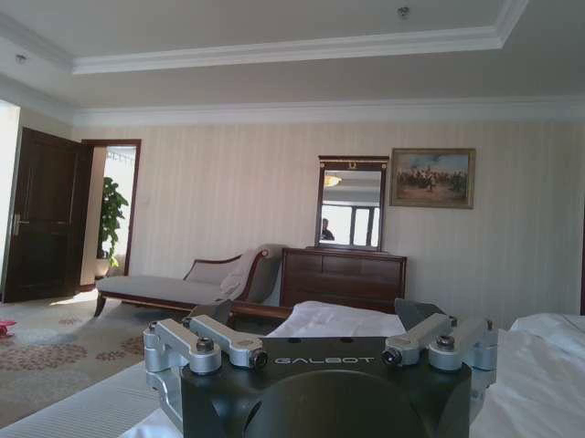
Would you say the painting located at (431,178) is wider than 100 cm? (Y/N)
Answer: N
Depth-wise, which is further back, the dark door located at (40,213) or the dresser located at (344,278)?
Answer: The dark door is the more distant one.
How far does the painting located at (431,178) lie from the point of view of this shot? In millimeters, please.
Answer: Close to 3610 mm.
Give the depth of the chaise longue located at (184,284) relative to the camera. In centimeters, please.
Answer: The depth is 384.1 cm.
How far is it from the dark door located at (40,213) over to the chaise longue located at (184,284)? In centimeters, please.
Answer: Looks like 201.3 cm.
